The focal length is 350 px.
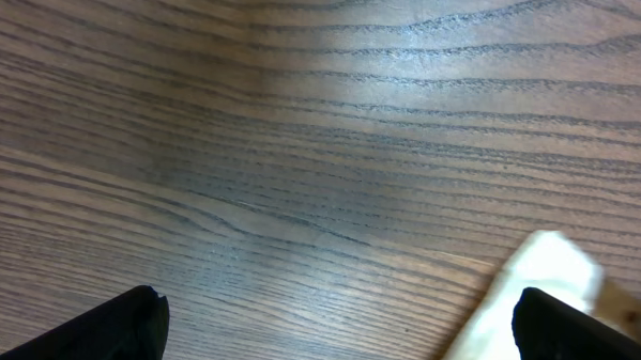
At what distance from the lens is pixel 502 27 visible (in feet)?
0.45

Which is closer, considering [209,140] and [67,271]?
[209,140]

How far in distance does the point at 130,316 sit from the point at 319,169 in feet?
0.31

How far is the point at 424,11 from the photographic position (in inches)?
5.25

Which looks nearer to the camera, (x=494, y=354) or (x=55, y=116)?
(x=55, y=116)

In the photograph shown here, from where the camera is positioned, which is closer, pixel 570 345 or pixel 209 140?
pixel 570 345

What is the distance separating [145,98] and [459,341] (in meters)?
0.20

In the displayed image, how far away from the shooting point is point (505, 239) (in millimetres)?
170

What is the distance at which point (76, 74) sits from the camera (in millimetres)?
140

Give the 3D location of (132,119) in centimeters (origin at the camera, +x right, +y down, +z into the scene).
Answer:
(-7.9, -2.6, 14.7)

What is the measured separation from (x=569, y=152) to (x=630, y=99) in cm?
3.1

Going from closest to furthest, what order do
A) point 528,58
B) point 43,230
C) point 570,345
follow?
point 570,345, point 528,58, point 43,230

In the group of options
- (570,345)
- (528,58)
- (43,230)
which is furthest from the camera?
(43,230)

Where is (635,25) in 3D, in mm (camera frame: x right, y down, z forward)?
(126, -62, 136)

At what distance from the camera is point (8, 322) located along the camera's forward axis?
0.601 feet

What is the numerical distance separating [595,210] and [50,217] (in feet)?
0.85

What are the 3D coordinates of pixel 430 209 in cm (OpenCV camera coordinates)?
(5.2, 1.4, 16.3)

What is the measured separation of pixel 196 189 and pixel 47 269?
89 millimetres

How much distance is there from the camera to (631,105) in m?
0.15

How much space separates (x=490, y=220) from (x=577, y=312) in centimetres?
9.6

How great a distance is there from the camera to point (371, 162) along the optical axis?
15.5 centimetres

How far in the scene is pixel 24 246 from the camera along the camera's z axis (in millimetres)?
167

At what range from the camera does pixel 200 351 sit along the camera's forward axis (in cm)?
19.3
